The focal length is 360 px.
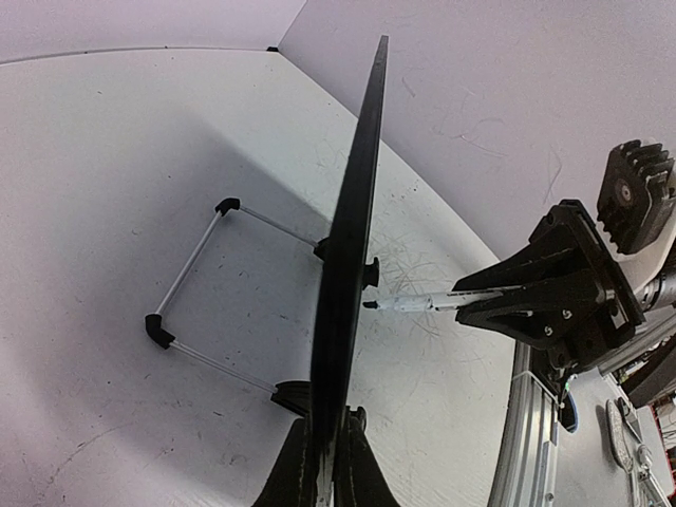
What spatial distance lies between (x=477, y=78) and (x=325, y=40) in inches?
13.03

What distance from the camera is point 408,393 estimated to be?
1.043 ft

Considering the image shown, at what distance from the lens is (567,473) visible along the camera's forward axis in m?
0.361

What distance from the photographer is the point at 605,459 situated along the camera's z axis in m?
0.441

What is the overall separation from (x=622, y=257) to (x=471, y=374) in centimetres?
28.1

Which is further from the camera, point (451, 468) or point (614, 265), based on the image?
point (451, 468)

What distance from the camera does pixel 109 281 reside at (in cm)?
22.6

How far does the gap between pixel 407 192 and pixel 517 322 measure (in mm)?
427

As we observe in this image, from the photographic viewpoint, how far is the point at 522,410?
0.384m

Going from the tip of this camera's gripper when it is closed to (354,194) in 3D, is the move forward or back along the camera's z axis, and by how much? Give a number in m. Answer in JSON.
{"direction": "back", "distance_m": 0.025}

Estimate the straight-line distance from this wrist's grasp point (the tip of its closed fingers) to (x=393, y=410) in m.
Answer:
0.230

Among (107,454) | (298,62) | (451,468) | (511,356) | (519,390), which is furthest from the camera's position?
(298,62)

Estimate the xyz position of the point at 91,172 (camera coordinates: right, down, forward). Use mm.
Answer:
(-212, -66, 269)

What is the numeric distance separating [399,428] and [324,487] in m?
0.247

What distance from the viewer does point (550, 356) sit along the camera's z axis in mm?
197

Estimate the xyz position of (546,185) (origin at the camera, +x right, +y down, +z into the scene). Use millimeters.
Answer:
(411, -116, 589)

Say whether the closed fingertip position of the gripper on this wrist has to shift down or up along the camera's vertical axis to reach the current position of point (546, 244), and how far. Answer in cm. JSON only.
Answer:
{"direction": "up", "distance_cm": 5.3}

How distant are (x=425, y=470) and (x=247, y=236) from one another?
271 millimetres

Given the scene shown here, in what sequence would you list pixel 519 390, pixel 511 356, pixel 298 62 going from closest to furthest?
pixel 519 390 → pixel 511 356 → pixel 298 62

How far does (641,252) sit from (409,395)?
9.40 inches

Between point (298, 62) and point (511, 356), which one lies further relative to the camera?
point (298, 62)

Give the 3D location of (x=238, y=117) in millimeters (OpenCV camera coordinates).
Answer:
(-123, -175, 457)

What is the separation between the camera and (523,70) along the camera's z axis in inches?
21.06

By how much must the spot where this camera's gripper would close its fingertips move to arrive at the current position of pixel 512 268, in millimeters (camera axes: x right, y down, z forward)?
(103, -40, 90)

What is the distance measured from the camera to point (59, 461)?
5.40 inches

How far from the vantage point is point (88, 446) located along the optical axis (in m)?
0.153

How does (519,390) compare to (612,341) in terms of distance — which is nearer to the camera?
(612,341)
